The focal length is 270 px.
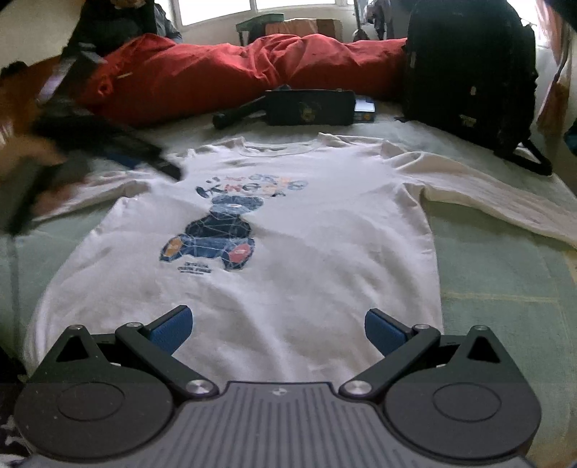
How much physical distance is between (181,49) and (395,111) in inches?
29.92

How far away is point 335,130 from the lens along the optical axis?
505 mm

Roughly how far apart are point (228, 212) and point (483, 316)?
279 mm

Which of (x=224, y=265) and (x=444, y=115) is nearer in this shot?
(x=224, y=265)

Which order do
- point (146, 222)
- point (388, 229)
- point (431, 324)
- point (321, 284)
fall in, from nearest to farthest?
point (431, 324) < point (321, 284) < point (388, 229) < point (146, 222)

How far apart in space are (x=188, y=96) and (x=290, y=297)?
75.1 cm

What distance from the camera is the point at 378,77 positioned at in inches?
24.35

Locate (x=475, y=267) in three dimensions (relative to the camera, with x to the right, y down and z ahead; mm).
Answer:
(187, 19, 205)

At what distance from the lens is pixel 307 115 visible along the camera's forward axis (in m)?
0.534

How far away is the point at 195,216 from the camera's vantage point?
1.007ft

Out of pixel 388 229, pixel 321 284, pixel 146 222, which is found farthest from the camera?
pixel 146 222

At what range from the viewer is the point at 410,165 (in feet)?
1.071

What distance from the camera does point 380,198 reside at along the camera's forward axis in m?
0.282

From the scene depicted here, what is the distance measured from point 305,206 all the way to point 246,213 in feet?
0.214

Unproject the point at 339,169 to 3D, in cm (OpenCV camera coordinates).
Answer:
(8.1, -10.5, 34.3)

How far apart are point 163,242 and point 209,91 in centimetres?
61.7

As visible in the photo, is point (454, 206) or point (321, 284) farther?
point (454, 206)

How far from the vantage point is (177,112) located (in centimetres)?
72.5

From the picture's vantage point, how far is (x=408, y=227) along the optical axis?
244 mm

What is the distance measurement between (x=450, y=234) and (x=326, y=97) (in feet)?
1.352

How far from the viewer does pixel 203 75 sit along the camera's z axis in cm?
65.6

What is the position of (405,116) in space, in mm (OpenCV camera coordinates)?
(316, -330, 560)

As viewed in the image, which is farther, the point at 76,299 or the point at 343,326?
the point at 76,299
